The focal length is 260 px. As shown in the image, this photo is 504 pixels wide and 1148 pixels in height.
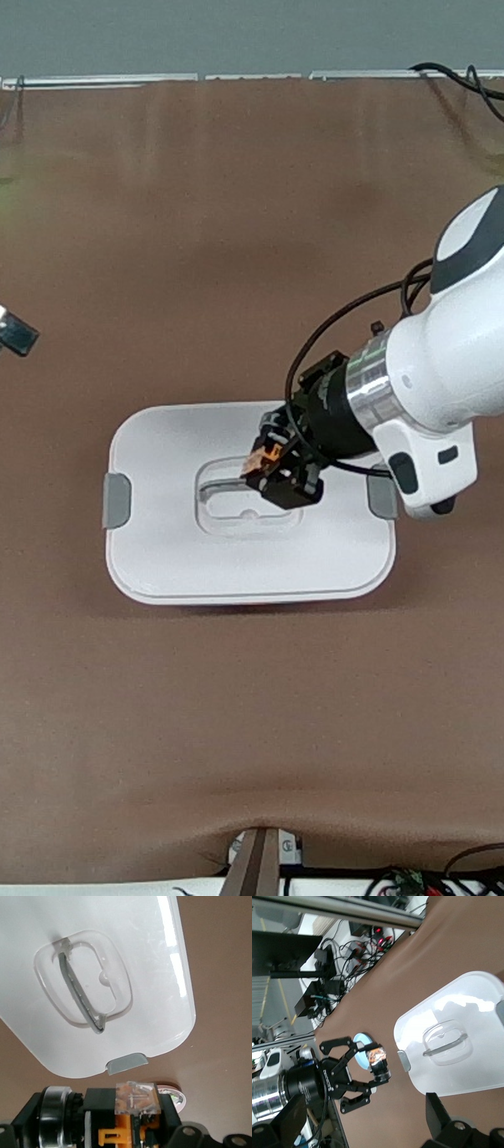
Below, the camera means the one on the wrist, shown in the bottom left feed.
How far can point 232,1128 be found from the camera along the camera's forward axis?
954 mm

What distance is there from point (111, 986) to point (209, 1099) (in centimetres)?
63.1

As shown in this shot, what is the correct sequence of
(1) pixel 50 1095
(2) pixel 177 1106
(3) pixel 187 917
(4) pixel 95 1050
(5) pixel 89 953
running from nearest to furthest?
1. (1) pixel 50 1095
2. (5) pixel 89 953
3. (4) pixel 95 1050
4. (3) pixel 187 917
5. (2) pixel 177 1106

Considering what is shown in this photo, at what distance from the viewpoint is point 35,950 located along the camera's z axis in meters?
0.258

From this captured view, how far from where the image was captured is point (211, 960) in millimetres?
471

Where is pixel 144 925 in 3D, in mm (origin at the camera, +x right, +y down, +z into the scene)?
(19, -99, 259)

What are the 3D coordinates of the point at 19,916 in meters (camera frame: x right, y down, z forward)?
(-0.101, -0.099, 0.233)

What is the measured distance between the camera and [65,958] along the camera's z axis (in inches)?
9.81

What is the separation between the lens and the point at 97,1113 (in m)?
0.131

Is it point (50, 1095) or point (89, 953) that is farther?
point (89, 953)

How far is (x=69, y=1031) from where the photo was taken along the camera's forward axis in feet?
1.113

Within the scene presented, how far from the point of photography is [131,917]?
251 mm

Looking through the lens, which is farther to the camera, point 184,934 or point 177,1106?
point 177,1106

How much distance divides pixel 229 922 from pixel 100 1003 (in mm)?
273

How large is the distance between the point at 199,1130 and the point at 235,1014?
0.507m

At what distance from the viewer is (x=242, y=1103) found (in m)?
0.842

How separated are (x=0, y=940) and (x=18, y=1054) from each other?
368mm

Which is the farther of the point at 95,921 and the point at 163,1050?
the point at 163,1050

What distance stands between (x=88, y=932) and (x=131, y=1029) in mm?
149

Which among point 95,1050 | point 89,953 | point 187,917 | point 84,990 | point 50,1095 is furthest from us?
point 187,917

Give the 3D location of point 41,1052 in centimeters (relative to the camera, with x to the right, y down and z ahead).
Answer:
(-12.0, 4.3, 35.7)

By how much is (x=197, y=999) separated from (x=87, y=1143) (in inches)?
17.54

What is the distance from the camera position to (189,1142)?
0.106m
